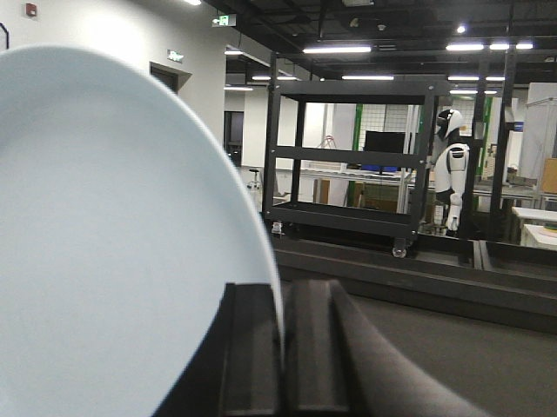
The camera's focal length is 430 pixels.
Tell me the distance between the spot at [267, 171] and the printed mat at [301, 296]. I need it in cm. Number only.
Not found.
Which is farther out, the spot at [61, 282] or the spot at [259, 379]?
spot at [61, 282]
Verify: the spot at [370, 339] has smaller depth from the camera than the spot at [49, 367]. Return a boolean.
True
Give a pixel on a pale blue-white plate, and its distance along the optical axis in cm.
[112, 242], 15.7 cm
